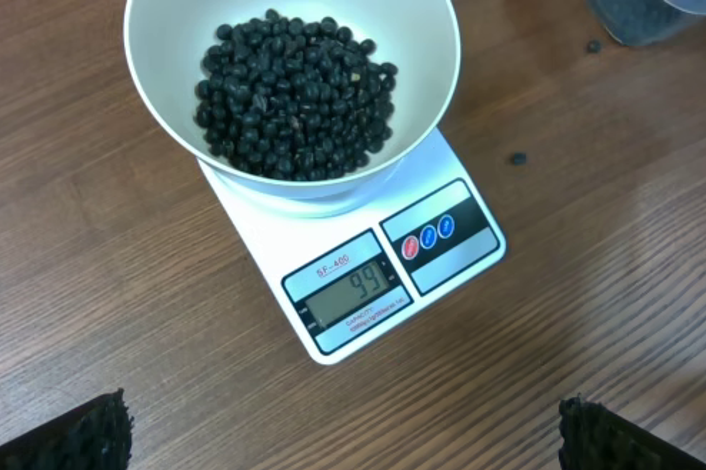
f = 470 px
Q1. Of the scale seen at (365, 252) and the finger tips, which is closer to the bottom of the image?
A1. the finger tips

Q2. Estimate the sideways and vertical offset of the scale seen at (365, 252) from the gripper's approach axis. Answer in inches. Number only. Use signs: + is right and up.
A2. 0.2, -2.1

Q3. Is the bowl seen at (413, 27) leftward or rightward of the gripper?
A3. right

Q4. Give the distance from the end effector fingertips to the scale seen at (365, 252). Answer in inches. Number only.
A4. 8.1

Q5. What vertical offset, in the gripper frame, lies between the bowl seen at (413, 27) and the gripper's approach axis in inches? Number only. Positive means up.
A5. 2.9

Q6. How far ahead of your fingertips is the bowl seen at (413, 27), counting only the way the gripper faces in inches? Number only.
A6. 9.2

